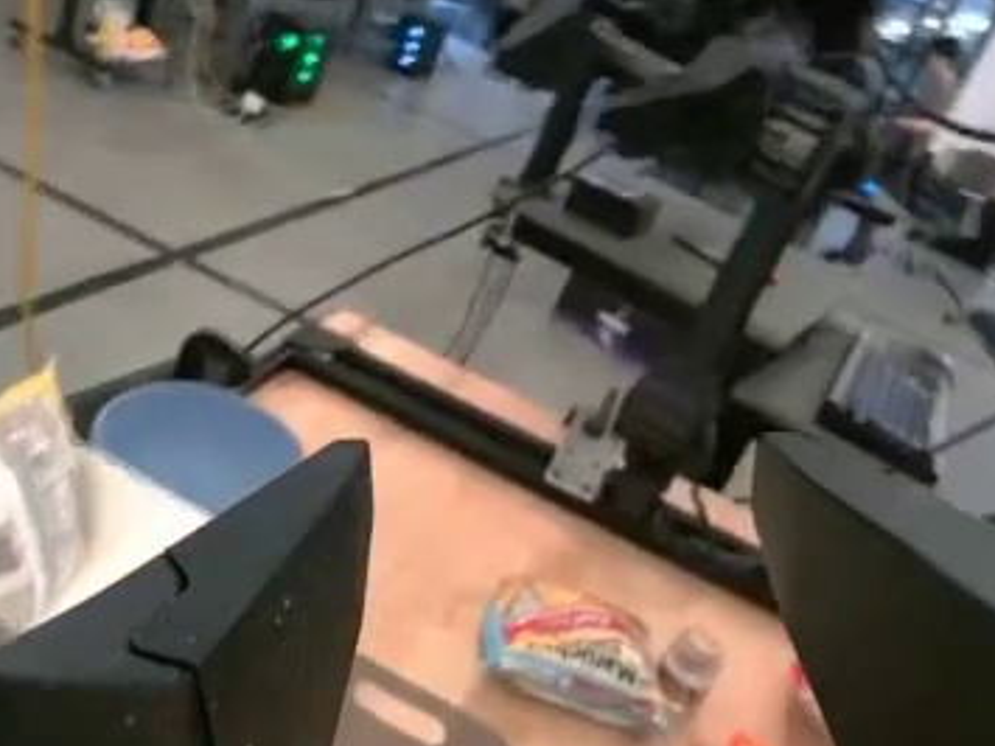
true length of the snack packet at [561, 638] (centimeters)	12.6
the snack packet at [561, 638] range from camera (centimeters)	64.8
the blue bowl depth (centimeters)	68.5
